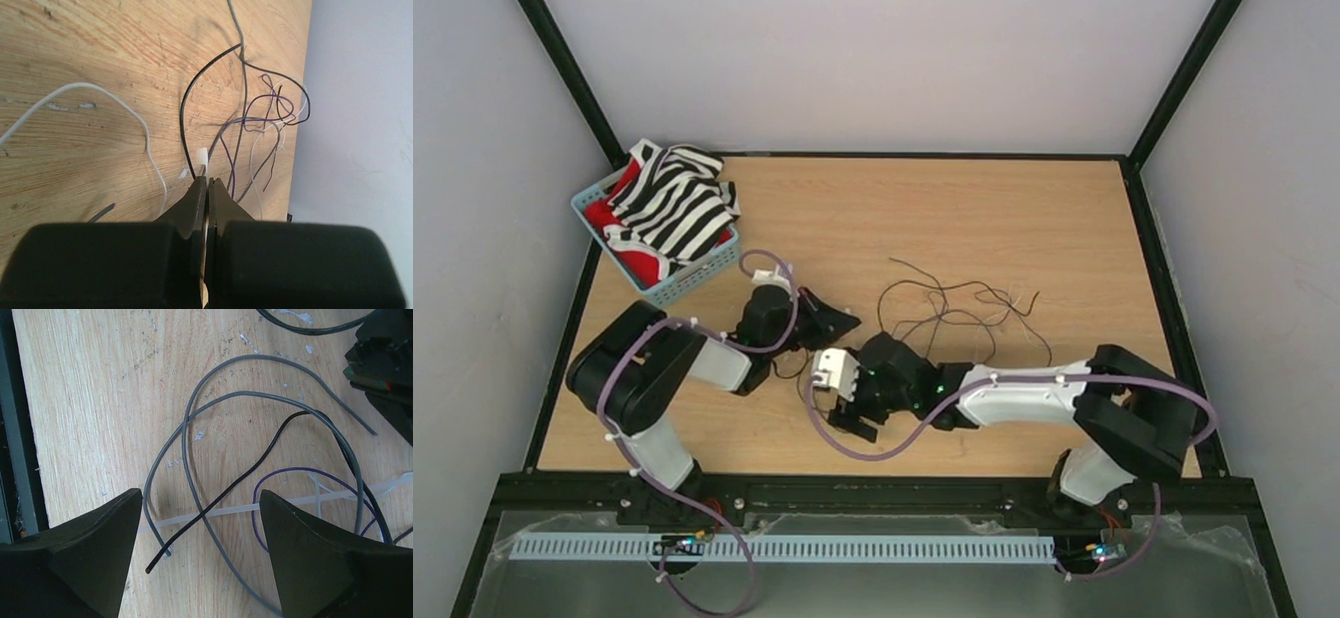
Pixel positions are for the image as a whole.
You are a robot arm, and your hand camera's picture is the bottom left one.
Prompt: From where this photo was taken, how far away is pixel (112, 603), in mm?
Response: Approx. 106 millimeters

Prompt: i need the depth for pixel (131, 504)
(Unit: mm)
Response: Approx. 129 millimeters

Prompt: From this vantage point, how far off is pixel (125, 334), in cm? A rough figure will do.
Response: Approx. 18 centimeters

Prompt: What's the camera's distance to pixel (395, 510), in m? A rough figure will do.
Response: Approx. 0.20 meters

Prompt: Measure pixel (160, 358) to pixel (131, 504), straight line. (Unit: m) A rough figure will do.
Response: Approx. 0.11 meters

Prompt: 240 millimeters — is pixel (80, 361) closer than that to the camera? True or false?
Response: True

